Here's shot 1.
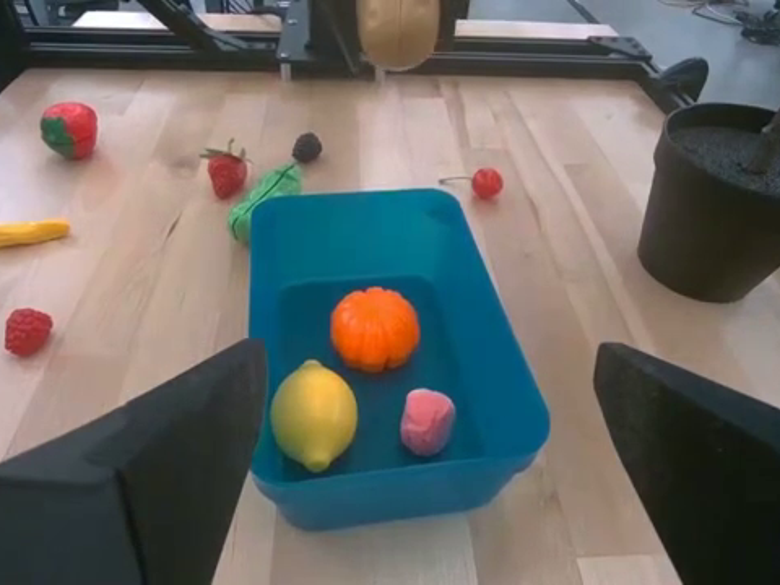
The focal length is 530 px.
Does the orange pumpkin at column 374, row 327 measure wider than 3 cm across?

yes

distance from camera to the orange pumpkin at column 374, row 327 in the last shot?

29.8 cm

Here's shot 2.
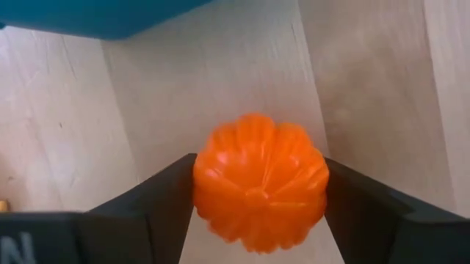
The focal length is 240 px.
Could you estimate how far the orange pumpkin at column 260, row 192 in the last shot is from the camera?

8.0 cm

